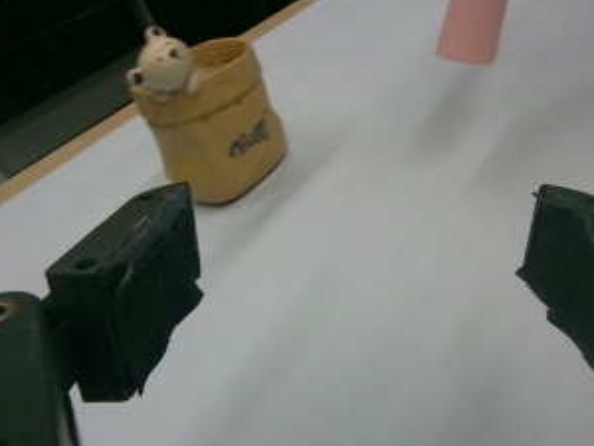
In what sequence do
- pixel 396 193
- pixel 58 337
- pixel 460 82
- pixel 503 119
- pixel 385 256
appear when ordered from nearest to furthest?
pixel 58 337 → pixel 385 256 → pixel 396 193 → pixel 503 119 → pixel 460 82

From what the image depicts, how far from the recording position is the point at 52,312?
7.3cm

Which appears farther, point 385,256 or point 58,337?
point 385,256

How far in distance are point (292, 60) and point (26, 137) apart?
1.431m

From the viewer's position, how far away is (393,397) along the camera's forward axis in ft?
0.520

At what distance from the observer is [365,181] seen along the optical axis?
260 mm

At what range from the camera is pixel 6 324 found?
66mm

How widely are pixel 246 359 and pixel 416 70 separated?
27.4 centimetres

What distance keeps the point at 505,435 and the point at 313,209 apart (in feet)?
0.505

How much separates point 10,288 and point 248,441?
20.6cm

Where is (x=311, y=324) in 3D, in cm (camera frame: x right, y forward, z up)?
(0.7, 19.5, -4.6)

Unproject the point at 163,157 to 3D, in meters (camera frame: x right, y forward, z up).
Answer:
(-0.083, 0.278, 0.041)

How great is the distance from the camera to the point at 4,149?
4.907ft

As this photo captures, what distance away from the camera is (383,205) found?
0.785 ft

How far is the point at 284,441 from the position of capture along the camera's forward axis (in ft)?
0.521

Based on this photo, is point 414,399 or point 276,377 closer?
point 414,399

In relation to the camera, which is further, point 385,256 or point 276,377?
point 385,256

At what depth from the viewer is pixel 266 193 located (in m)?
0.280

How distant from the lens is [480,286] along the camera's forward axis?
183mm

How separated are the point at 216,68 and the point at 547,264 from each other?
26.1 cm

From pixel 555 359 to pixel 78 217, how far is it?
0.316 meters

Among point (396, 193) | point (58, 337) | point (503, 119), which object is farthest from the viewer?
point (503, 119)

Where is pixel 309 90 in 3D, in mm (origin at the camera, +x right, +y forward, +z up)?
(12, 379, 117)
